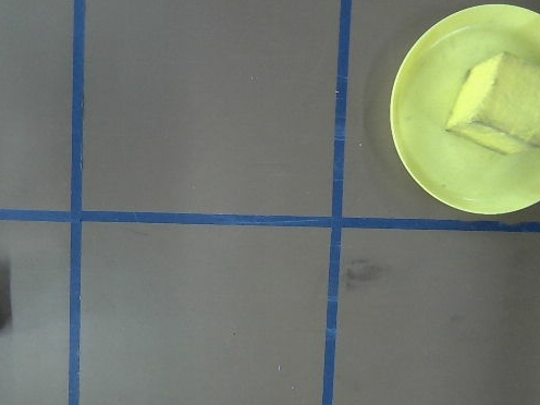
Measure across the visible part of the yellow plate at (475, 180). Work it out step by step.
True size ~ 18.4 cm
Edges: (488, 4), (488, 213)
Size in pixels = 213 - 4 = 209 px
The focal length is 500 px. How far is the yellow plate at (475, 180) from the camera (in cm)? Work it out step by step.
Distance from the camera = focal length * true size / size in pixels = 500 * 18.4 / 209 = 44.0 cm
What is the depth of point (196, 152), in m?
0.464
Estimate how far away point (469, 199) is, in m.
0.462
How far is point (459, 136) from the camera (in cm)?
46.2
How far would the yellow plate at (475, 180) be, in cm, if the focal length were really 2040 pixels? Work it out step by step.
Distance from the camera = focal length * true size / size in pixels = 2040 * 18.4 / 209 = 179.6 cm
